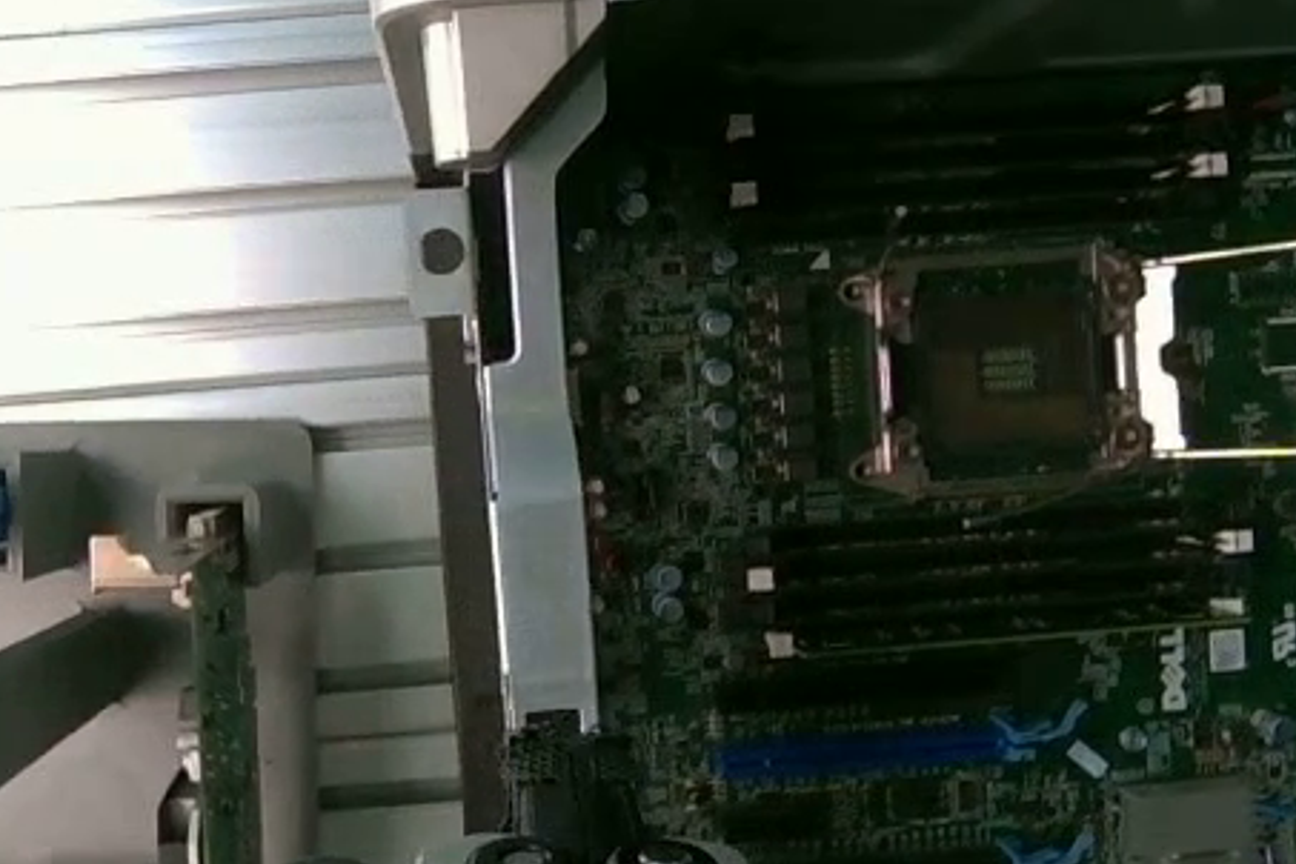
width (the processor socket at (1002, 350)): 8.4 cm
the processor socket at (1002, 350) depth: 35.0 cm
